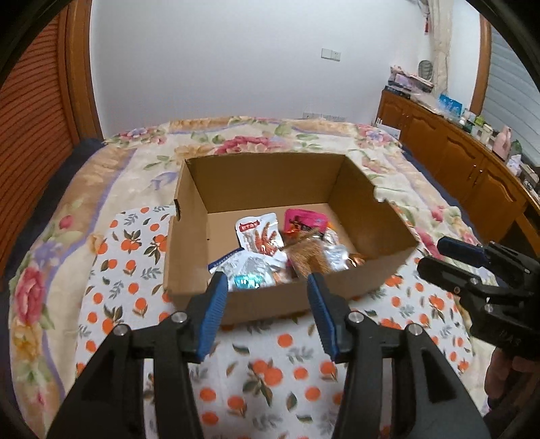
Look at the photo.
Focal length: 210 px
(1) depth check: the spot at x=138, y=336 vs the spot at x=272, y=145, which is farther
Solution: The spot at x=272, y=145.
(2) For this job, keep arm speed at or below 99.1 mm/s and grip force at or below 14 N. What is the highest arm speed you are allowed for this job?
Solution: 99.1 mm/s
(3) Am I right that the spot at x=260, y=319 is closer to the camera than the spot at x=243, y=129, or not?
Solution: Yes.
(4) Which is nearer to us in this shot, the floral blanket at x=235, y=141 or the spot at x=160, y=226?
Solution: The spot at x=160, y=226.
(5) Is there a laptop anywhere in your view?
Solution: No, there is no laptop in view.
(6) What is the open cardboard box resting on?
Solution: A white cloth with an orange print
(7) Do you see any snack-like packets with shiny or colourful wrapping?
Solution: Yes, there are several colourful packets in view.
